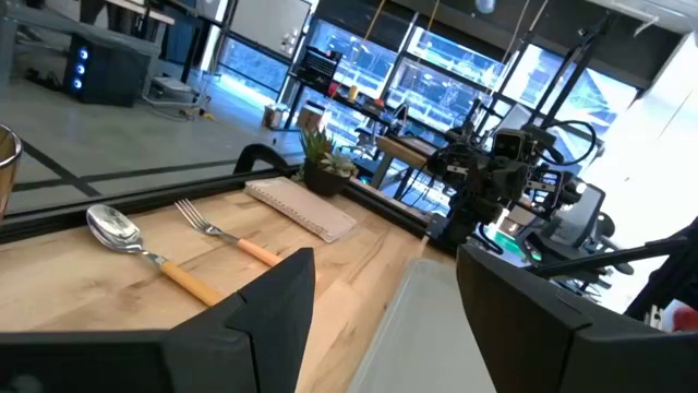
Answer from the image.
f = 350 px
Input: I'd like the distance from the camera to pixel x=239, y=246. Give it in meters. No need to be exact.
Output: 0.4 m
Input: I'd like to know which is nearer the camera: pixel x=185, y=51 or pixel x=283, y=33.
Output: pixel x=185, y=51
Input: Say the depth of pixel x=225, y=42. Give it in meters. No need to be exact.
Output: 5.1 m
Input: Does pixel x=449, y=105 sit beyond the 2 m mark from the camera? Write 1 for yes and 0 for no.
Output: 1
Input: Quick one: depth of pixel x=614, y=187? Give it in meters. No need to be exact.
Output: 4.3 m
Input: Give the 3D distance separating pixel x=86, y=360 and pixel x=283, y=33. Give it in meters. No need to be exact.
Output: 5.7 m
